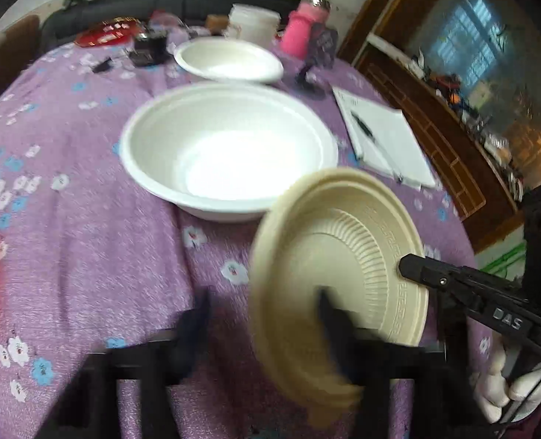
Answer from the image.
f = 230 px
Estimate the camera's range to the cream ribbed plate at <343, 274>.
That's 16.6 cm.
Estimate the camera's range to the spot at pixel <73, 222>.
That's 12.5 cm.
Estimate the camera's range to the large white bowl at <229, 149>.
That's 19.6 cm.
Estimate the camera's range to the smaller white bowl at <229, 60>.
That's 25.9 cm.
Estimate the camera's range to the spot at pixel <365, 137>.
That's 30.1 cm.
